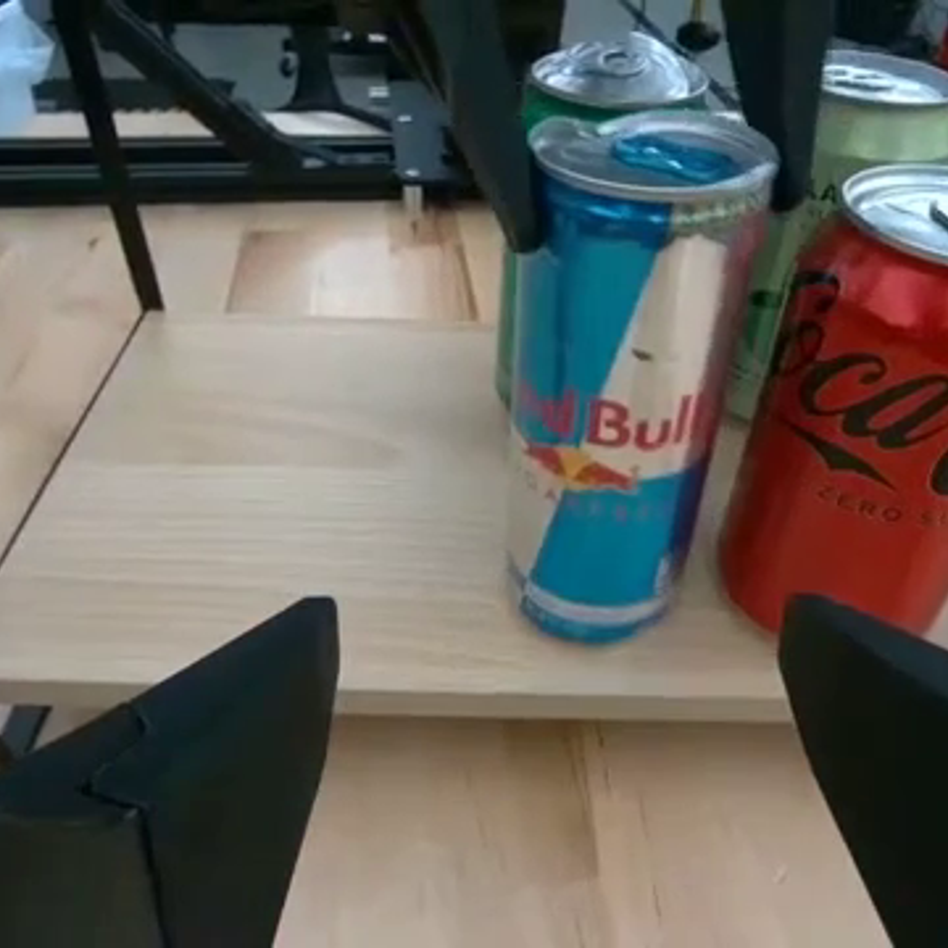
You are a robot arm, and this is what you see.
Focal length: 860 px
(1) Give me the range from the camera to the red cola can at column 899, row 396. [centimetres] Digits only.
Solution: 18.5
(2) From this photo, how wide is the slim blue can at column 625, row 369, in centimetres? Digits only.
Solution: 4.9
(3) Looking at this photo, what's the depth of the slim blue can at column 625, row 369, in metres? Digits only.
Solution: 0.185
